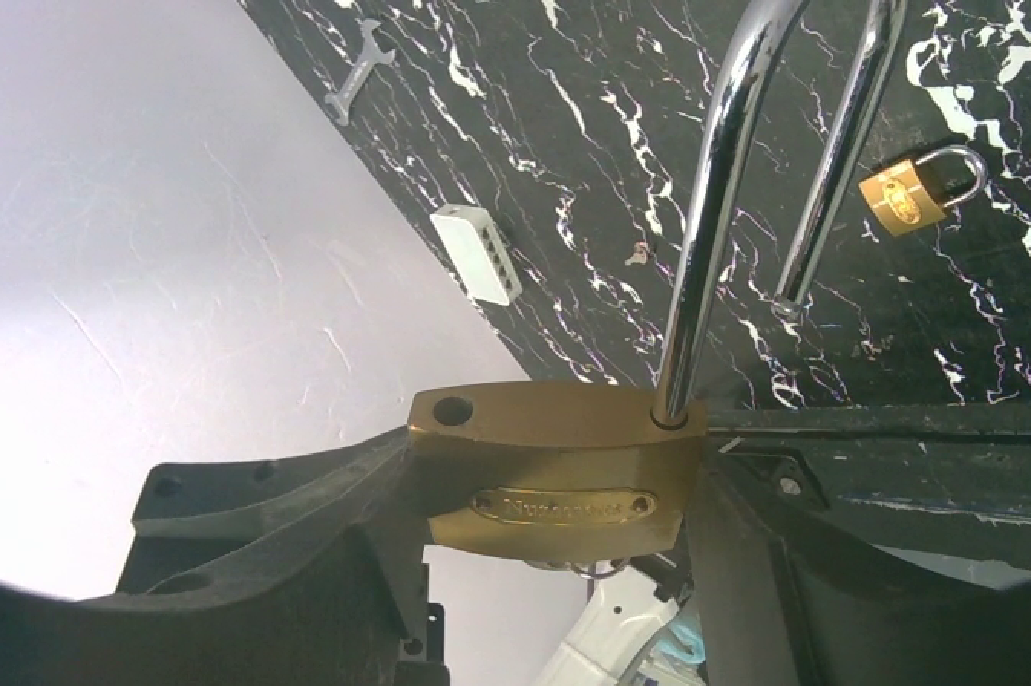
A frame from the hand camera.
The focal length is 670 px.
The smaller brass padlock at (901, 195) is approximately 3.2 centimetres in width.
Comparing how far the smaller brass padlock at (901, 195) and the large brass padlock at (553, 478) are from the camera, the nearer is the large brass padlock.
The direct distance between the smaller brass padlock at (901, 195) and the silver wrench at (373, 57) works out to 46.1 centimetres.
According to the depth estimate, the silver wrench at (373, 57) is 58.1 centimetres from the camera.
